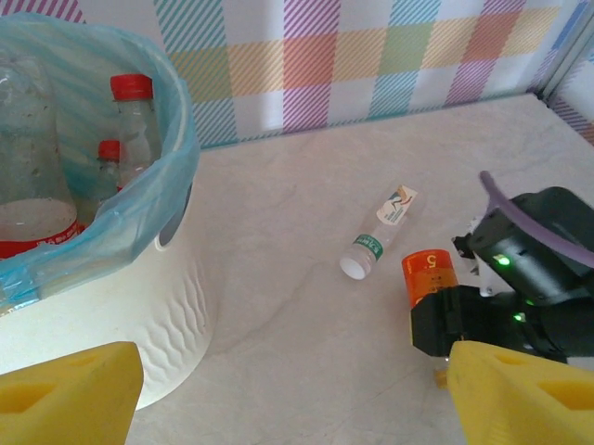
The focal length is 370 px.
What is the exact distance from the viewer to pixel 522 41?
0.694 meters

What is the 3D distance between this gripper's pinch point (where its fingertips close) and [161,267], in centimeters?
16.4

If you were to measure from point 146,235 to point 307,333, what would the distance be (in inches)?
12.16

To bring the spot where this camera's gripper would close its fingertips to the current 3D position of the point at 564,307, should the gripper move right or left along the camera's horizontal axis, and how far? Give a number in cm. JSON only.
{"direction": "right", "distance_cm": 19.1}

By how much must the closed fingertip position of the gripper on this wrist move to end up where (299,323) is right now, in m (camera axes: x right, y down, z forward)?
(0.009, 0.090, 0.365)

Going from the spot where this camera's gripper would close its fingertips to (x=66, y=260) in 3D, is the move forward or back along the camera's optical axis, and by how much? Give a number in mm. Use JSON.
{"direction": "forward", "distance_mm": 63}

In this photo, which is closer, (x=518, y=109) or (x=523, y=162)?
(x=523, y=162)

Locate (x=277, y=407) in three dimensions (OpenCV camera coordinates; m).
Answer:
(-0.016, 0.203, 0.399)

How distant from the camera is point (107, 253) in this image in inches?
6.59

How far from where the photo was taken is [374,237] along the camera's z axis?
0.483m

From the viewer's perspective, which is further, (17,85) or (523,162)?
(523,162)

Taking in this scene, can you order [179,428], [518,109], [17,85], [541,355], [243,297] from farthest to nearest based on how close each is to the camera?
[518,109], [243,297], [179,428], [17,85], [541,355]

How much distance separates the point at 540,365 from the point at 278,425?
371mm

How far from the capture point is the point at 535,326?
277 mm

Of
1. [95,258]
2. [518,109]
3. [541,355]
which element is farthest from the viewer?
[518,109]

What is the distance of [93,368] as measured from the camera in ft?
0.244

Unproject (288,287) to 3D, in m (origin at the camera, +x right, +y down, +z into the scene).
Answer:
(-0.005, 0.085, 0.487)

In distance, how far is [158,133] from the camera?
28.0 centimetres

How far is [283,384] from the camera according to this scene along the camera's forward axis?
414 millimetres

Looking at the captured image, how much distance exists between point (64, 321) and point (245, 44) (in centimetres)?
47.9

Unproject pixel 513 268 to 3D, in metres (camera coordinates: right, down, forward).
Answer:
(0.151, 0.030, 0.245)

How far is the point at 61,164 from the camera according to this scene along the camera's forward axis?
36.3cm

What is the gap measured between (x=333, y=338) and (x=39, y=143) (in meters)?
0.372

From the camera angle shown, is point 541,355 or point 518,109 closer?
point 541,355

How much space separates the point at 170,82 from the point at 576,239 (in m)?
0.280

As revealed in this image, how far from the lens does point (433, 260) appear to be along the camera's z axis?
0.418 m
